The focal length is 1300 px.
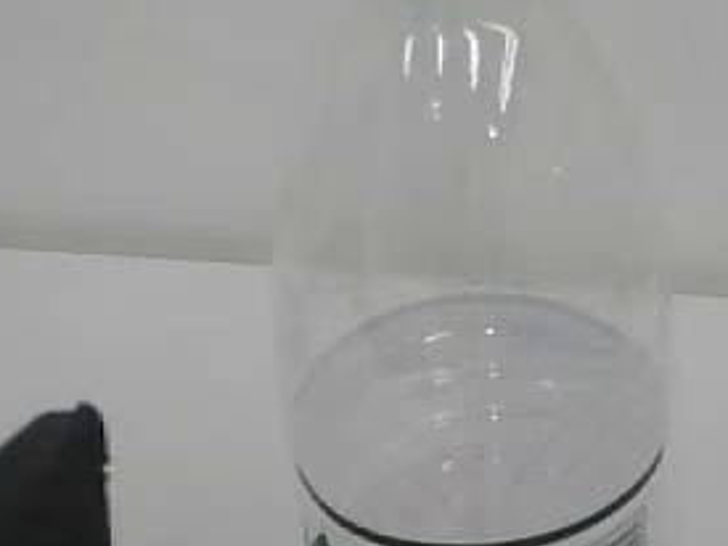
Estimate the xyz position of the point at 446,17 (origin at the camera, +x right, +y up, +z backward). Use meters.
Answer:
(0.010, 0.033, -0.163)

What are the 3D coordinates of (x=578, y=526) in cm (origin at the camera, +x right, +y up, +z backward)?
(3.2, -3.8, -19.5)

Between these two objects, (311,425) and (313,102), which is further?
(313,102)

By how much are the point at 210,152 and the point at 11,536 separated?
393 mm

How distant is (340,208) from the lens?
0.620 ft

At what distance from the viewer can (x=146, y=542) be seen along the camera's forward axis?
372 millimetres

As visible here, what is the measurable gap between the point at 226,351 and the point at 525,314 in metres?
0.264

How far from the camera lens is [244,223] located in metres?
0.499

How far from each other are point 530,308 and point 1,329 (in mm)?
315

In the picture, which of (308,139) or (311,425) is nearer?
(311,425)

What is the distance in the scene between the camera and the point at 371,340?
0.195m

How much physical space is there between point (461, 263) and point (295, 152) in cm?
29.1

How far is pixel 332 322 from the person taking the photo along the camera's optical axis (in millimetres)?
201

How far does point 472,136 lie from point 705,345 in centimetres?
27.3

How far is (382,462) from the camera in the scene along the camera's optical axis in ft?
0.638

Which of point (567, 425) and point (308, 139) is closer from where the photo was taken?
point (567, 425)

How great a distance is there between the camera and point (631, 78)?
1.398ft

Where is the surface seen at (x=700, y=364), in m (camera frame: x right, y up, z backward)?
(0.109, -0.030, -0.419)

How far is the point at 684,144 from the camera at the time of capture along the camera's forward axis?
1.425 feet

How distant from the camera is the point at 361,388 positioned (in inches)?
7.71

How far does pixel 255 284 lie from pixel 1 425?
0.336ft
